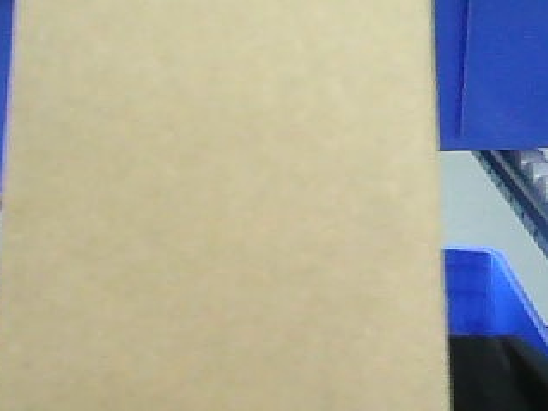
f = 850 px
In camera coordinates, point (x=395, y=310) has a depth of 0.085 meters.
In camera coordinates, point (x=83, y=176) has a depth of 0.086 meters.
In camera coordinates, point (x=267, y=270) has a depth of 0.086 meters.
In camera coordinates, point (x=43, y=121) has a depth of 0.086 meters.
